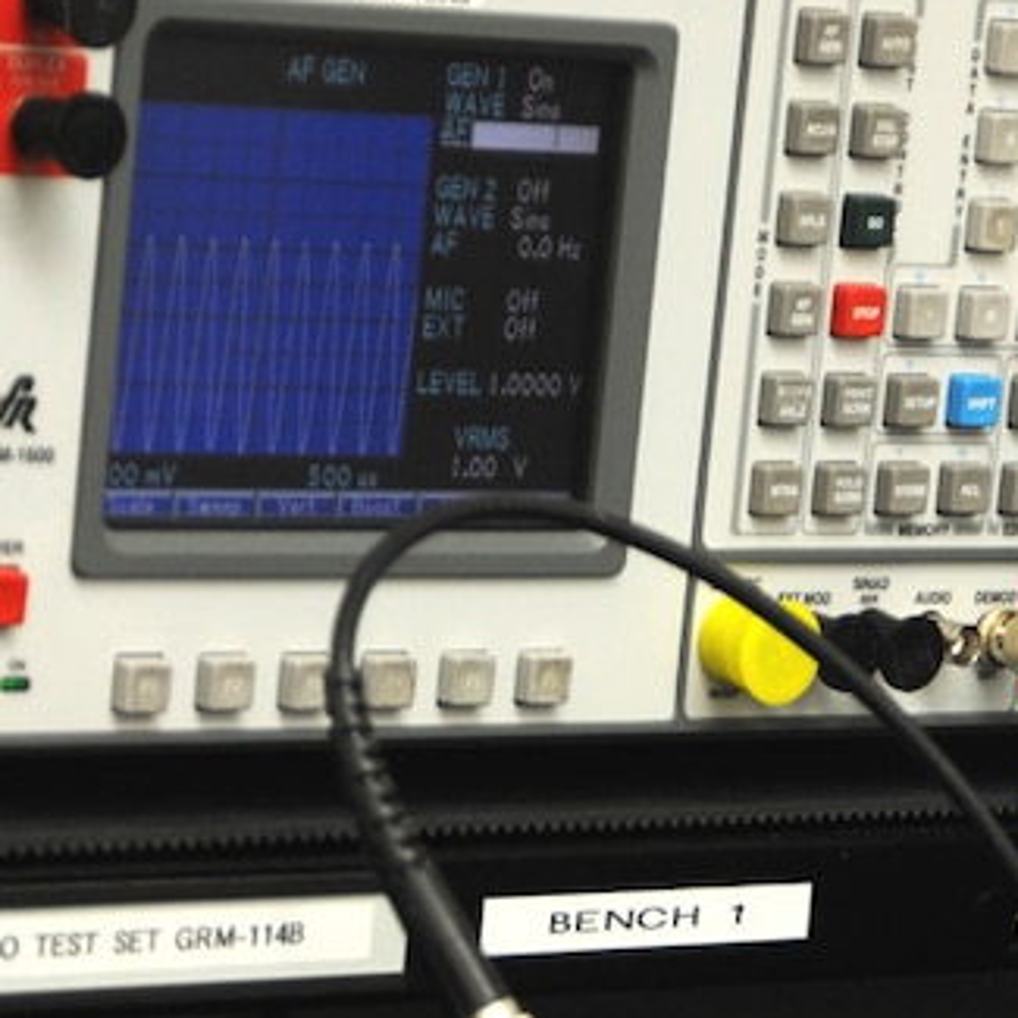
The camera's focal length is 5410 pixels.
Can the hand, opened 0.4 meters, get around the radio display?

yes

